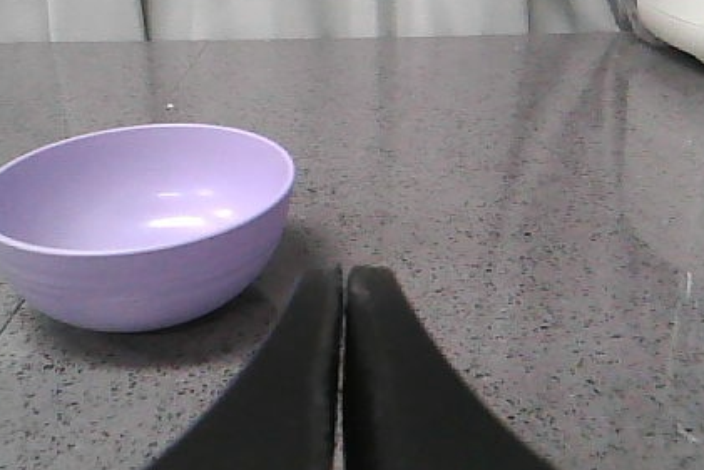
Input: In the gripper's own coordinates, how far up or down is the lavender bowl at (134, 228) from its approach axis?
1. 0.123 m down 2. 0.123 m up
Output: 1.
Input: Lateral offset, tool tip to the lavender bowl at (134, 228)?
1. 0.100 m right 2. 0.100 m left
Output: 2.
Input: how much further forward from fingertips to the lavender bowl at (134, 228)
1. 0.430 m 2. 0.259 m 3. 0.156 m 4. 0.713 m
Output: 2.
